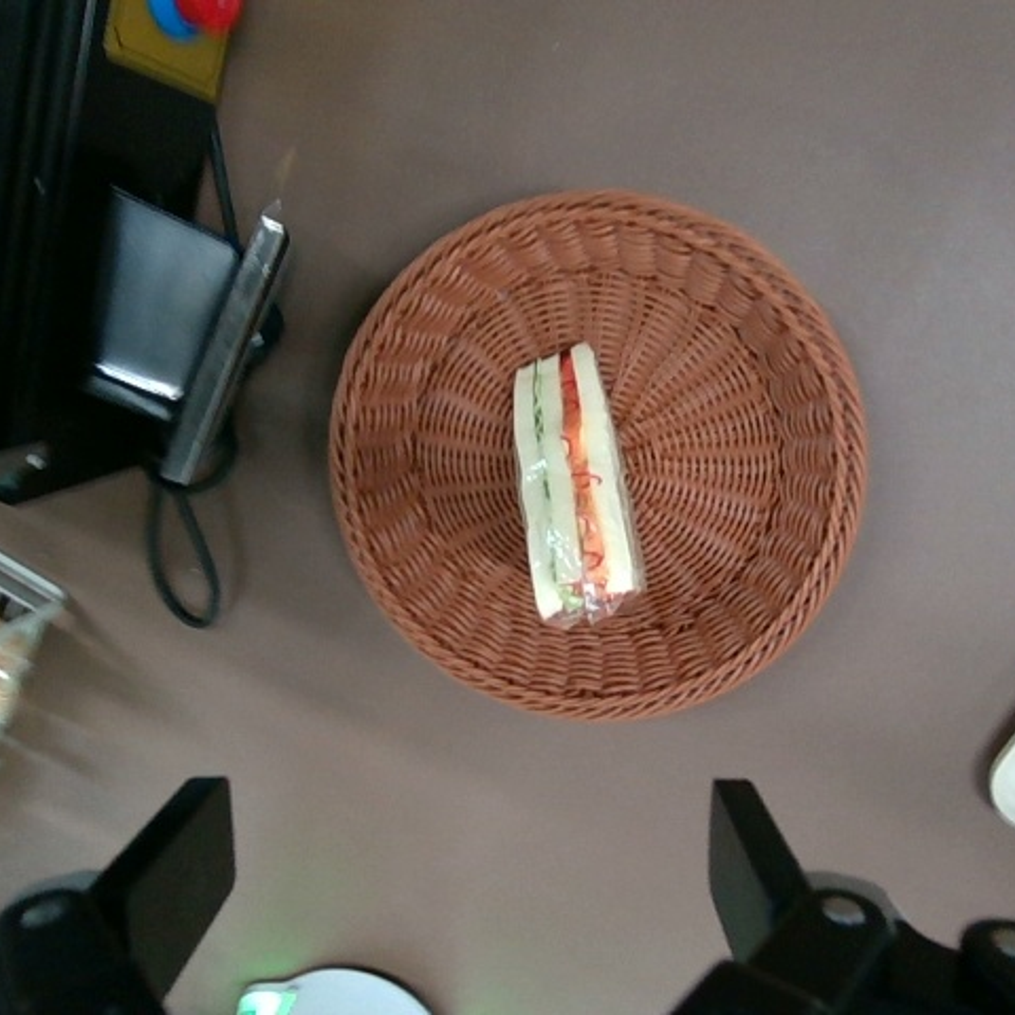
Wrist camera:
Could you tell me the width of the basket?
29.1 cm
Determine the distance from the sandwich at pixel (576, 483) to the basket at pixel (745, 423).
11.7 cm
